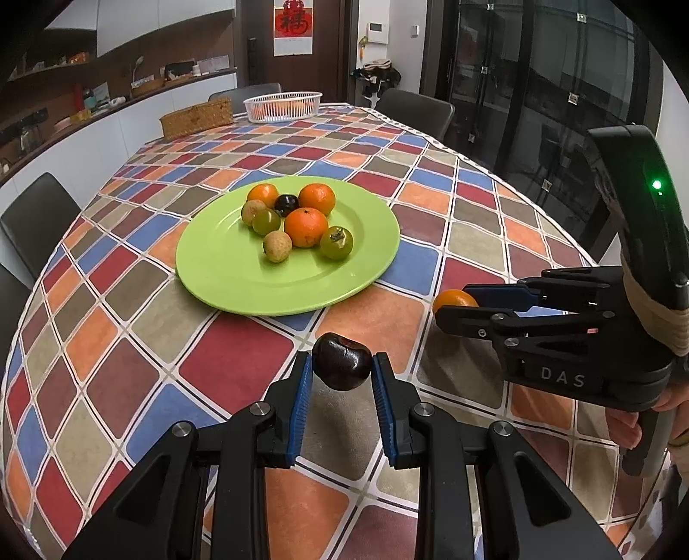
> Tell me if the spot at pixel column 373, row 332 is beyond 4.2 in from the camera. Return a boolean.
True
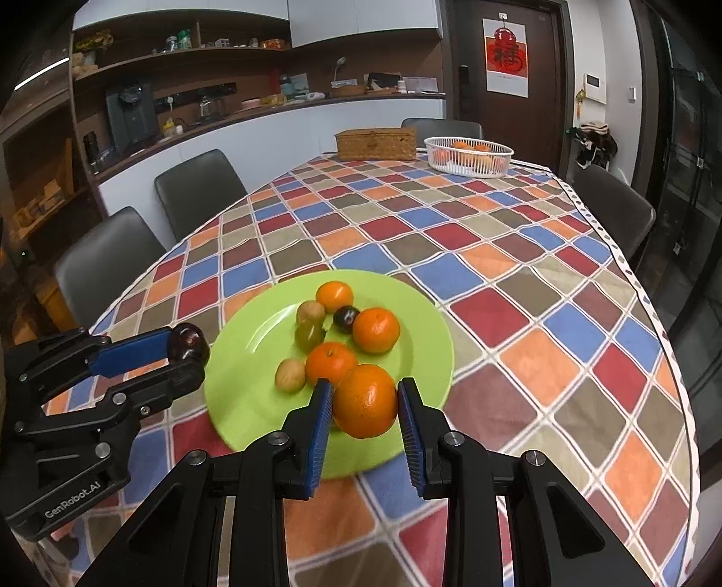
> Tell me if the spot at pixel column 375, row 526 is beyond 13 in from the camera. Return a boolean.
False
